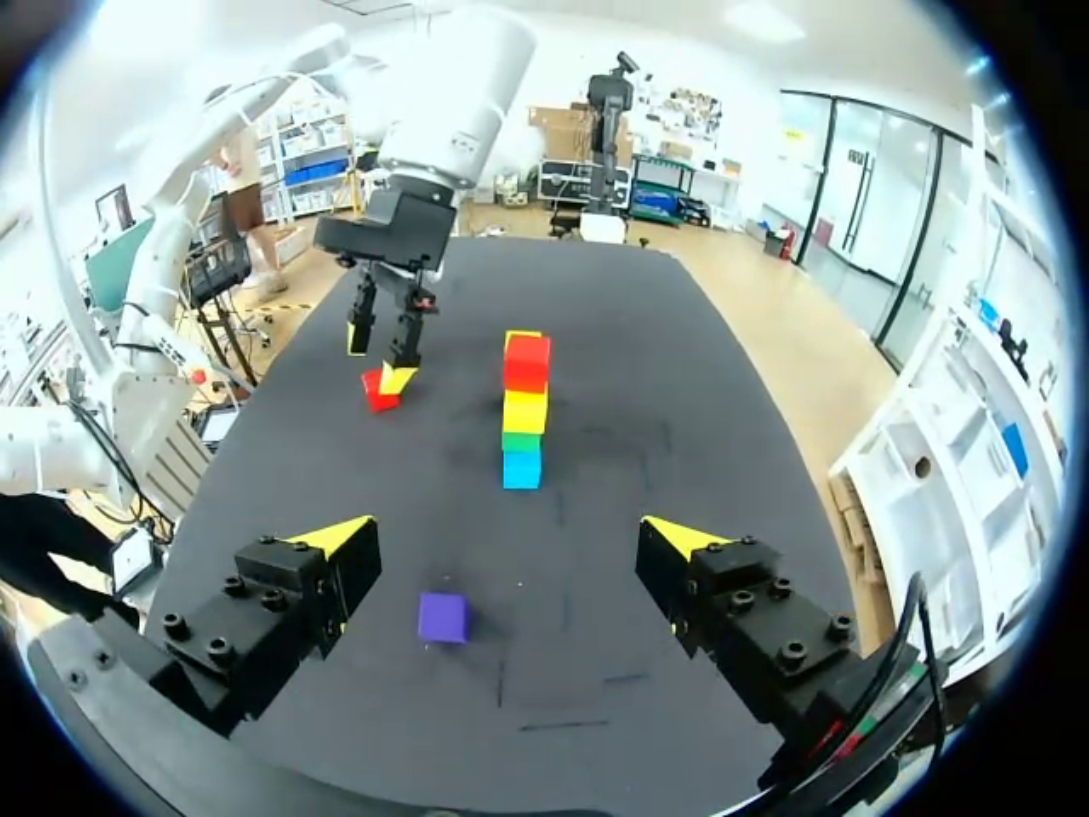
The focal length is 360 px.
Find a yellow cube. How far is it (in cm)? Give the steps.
Pixel: (523, 409)
Edge pixels: (505, 410), (547, 413)
Apparent span = √((547 − 505)² + (413 − 410)²) = 42 px
Physical span ≈ 3.1 cm
Distance from the camera = focal length × physical span / apparent span = 360 × 3.1 / 42 = 26.6 cm
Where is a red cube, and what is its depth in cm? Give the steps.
Pixel: (528, 353)
Edge pixels: (525, 392), (528, 336)
Apparent span = √((528 − 525)² + (392 − 336)²) = 56 px
Physical span ≈ 4.0 cm
Distance from the camera = focal length × physical span / apparent span = 360 × 4.0 / 56 = 25.7 cm
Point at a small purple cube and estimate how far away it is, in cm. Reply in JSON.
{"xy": [444, 611], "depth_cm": 19.8}
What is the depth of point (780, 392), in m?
1.562
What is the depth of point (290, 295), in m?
2.159
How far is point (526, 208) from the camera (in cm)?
352.0
